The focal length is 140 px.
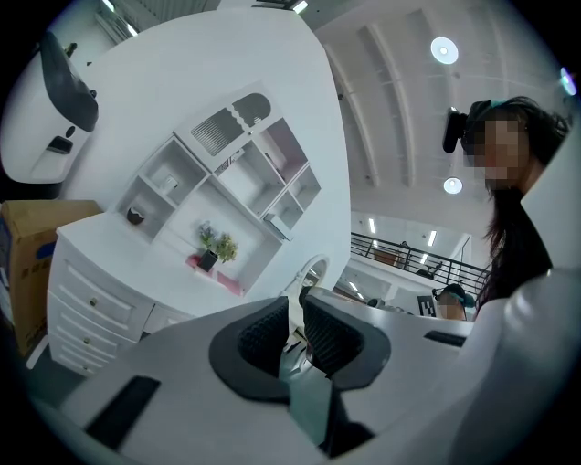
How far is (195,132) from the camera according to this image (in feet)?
1.756

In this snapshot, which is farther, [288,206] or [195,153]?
[288,206]

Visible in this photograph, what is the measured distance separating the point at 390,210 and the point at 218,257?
6763 mm

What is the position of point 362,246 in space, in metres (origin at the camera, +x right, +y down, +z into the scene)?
(2.679, 0.517, 4.799)

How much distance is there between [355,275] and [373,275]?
0.857 meters

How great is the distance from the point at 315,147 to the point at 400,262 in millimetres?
4454

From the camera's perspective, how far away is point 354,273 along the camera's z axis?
4734 mm

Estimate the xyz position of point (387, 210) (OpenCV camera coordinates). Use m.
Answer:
(4.396, -0.988, 5.435)

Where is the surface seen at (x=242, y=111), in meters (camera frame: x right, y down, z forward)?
(-0.291, -0.728, 0.648)

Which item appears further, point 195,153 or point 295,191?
point 295,191

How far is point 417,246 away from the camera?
5.056m

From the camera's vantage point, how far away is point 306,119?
124.8 cm

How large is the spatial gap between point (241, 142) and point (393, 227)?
7.022m

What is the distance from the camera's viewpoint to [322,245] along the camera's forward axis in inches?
75.26

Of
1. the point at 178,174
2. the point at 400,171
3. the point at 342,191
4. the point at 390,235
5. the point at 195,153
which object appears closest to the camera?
the point at 195,153

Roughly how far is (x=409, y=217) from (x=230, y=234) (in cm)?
662.4

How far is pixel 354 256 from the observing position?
462.8cm

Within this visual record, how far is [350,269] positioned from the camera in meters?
4.702

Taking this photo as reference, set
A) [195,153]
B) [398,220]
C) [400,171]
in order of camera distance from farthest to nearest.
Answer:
[398,220] → [400,171] → [195,153]

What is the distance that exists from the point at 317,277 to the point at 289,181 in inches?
63.03

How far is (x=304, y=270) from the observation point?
1.749 m

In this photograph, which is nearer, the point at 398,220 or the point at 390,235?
the point at 398,220

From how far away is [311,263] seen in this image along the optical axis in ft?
5.936
